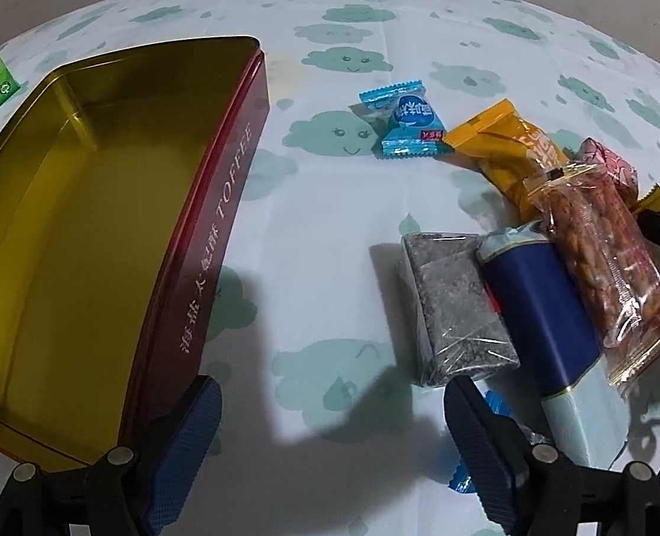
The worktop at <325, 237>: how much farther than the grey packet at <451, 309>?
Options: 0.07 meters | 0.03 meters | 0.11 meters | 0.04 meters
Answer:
0.04 meters
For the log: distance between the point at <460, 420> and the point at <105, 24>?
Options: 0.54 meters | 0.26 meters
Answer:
0.54 meters
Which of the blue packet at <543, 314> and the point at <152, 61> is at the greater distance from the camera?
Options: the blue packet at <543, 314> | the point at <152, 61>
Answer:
the point at <152, 61>
